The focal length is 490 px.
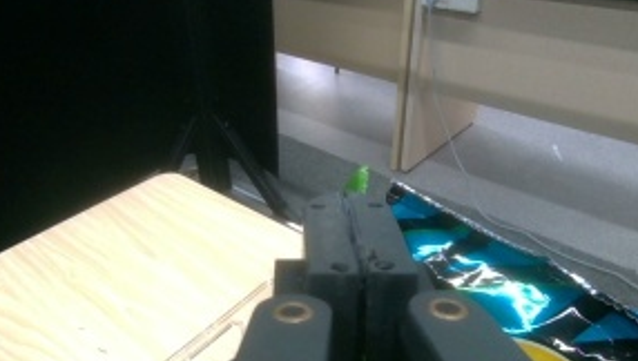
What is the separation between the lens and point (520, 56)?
4.239ft

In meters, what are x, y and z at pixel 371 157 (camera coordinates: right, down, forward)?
(0.193, -0.086, 1.832)

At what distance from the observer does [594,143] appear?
1898mm

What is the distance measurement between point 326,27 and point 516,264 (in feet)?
5.157

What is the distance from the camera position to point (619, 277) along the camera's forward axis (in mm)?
1299

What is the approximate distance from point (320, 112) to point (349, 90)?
0.906 feet

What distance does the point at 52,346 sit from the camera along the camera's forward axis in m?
0.358

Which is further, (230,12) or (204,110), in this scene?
(204,110)

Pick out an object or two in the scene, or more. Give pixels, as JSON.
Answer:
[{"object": "packet", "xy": [360, 174]}]

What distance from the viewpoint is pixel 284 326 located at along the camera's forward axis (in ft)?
0.217

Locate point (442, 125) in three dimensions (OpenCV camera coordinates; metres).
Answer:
(0.459, -0.202, 1.841)

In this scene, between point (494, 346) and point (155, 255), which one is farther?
point (155, 255)

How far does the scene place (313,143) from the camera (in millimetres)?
1919

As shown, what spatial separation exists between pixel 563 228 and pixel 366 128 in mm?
851

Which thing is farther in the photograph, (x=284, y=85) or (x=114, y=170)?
(x=284, y=85)

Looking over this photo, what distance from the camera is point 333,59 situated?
167.7 cm

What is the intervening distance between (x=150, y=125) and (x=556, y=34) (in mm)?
1094

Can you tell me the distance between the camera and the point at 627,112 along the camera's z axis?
1.203m
